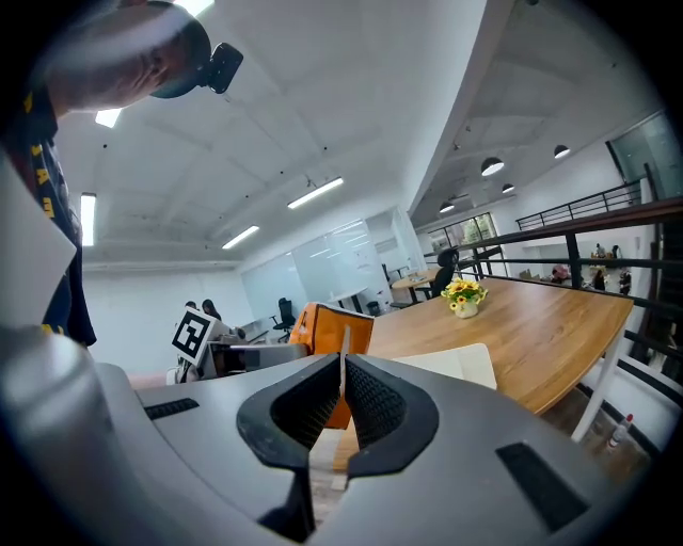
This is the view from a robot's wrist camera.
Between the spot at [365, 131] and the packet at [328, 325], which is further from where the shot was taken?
spot at [365, 131]
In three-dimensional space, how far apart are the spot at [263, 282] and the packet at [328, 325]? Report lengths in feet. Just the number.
16.6
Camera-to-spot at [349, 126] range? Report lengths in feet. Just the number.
7.5
